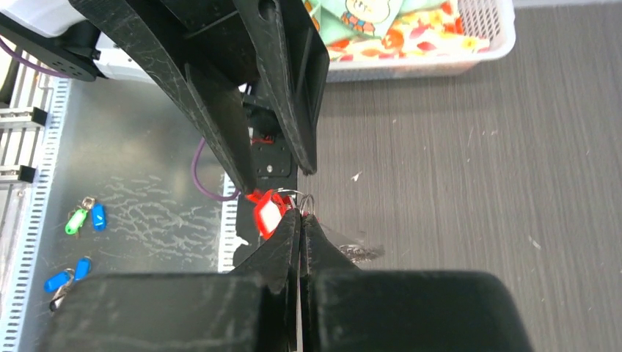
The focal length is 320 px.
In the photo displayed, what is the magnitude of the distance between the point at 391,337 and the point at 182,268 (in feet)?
1.84

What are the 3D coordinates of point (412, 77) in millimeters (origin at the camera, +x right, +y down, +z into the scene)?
(188, -183, 563)

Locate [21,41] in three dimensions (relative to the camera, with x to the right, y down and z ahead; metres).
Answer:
(-0.319, -0.155, 0.351)

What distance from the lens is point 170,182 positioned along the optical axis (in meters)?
0.56

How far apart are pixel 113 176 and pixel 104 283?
0.64 m

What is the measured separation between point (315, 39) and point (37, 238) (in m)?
0.66

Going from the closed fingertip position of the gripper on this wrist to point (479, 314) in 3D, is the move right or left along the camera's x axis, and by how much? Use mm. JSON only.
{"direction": "right", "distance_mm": 20}

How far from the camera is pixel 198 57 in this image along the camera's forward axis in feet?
0.55

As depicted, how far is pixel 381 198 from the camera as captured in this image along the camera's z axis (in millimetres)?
526

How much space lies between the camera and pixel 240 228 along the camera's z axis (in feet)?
1.75

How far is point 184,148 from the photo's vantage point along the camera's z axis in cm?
57.8

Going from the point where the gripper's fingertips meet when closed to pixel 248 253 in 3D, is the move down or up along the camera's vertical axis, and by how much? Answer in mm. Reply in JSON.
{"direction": "down", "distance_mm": 103}

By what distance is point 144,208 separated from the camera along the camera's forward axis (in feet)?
1.83

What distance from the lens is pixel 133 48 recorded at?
144 millimetres

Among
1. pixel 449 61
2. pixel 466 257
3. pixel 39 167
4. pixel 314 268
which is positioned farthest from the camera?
pixel 39 167

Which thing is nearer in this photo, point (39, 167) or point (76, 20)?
point (76, 20)

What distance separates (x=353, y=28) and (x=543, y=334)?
21.48 inches

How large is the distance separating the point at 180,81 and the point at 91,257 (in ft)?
1.77

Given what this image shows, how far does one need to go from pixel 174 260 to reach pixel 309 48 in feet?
1.55

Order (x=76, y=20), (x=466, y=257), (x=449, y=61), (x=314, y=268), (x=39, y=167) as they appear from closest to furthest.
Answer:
(x=314, y=268), (x=76, y=20), (x=449, y=61), (x=466, y=257), (x=39, y=167)

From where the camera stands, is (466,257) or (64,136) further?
(64,136)

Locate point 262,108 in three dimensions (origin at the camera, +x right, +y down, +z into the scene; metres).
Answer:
(-0.061, -0.097, 0.430)

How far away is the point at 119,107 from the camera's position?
2.002 feet

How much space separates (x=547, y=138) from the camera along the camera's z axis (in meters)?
0.52

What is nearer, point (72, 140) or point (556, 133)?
point (556, 133)

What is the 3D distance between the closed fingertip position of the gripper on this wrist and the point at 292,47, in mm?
90

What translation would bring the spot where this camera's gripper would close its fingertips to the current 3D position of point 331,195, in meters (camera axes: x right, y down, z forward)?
(0.045, 0.008, 0.386)
